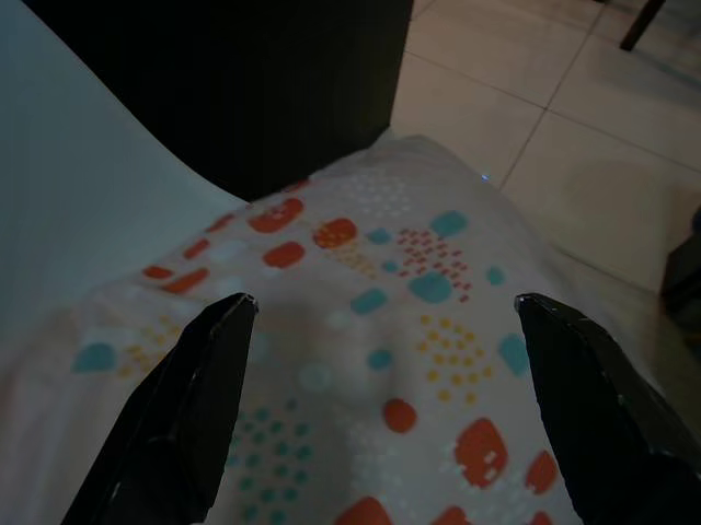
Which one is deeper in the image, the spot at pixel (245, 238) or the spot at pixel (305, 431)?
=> spot at pixel (245, 238)
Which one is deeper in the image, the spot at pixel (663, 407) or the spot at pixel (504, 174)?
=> spot at pixel (504, 174)
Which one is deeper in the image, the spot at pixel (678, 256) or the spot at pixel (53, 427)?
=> spot at pixel (678, 256)
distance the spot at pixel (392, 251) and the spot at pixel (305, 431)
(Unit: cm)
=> 14.8
